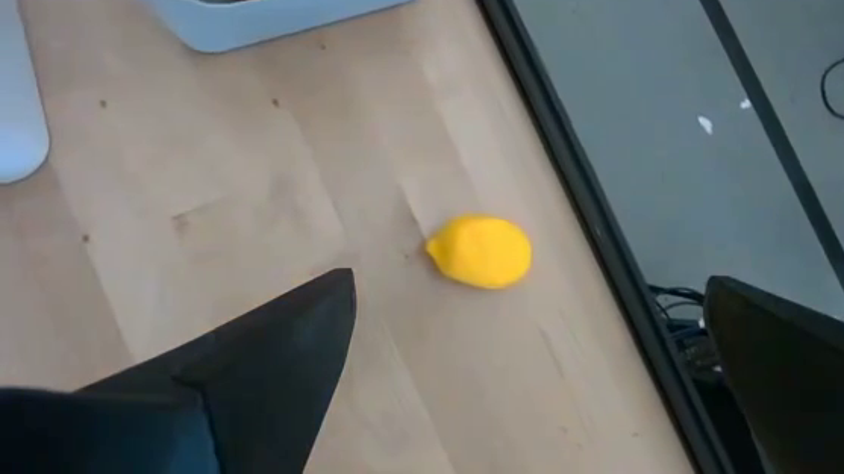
Q1. Width across the yellow lemon, please.
A1. 44mm

Q2. What is the longest measurement of the yellow lemon?
A2. 65mm

Q3. What's the camera's distance to the yellow lemon?
A3. 307mm

